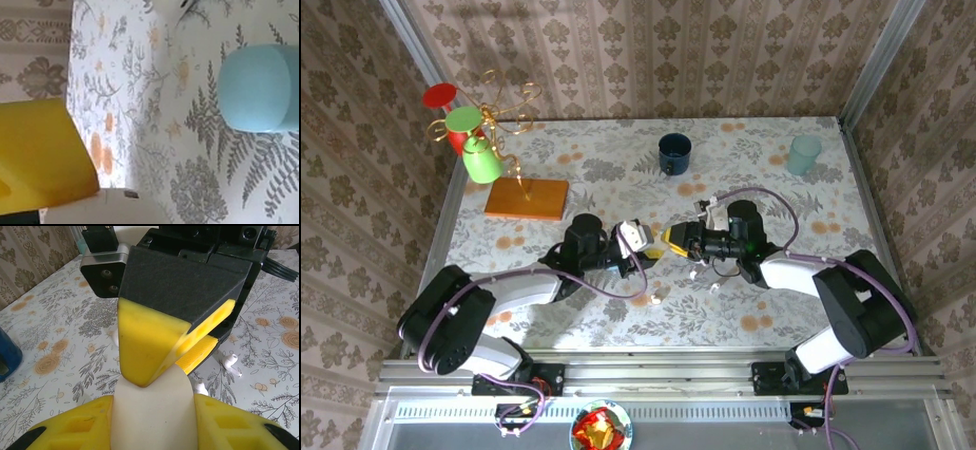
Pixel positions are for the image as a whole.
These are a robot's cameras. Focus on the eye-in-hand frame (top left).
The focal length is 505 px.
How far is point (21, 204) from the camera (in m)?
0.101
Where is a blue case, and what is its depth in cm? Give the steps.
Position in the image: (272, 88)
Edge pixels: (273, 44), (273, 133)
Span in pixels = 133 - 44 = 89 px
Actual span: about 3.9 cm
Depth = focal length * actual span / span in pixels = 505 * 3.9 / 89 = 22.1 cm
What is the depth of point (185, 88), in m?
0.350
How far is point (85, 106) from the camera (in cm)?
58.6
